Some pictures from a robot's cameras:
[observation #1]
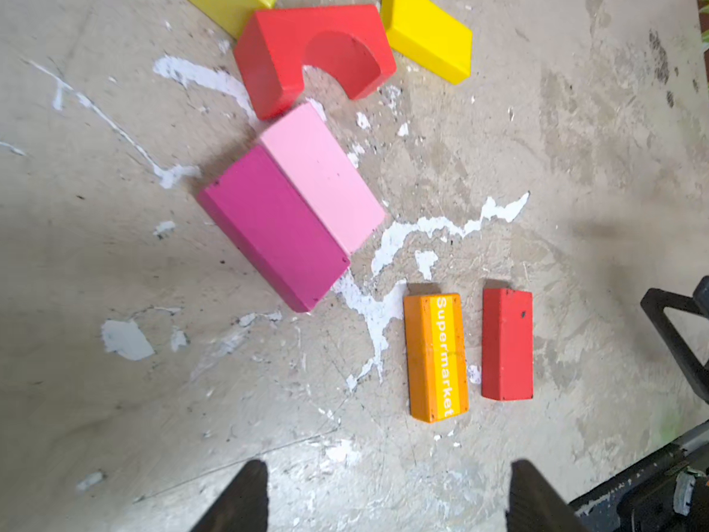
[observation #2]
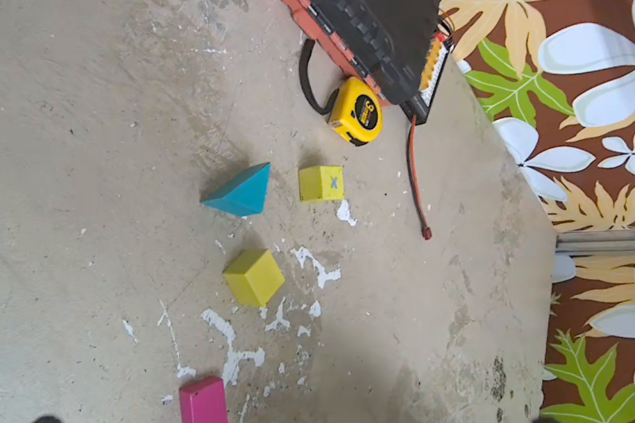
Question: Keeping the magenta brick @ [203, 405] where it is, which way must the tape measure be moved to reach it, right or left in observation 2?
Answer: Left

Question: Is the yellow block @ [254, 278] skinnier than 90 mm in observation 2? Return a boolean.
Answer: True

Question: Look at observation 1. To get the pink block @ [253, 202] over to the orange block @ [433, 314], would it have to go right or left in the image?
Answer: Right

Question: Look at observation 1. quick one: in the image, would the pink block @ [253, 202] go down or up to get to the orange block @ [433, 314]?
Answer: Down

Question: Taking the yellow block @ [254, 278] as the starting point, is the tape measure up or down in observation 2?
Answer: Up

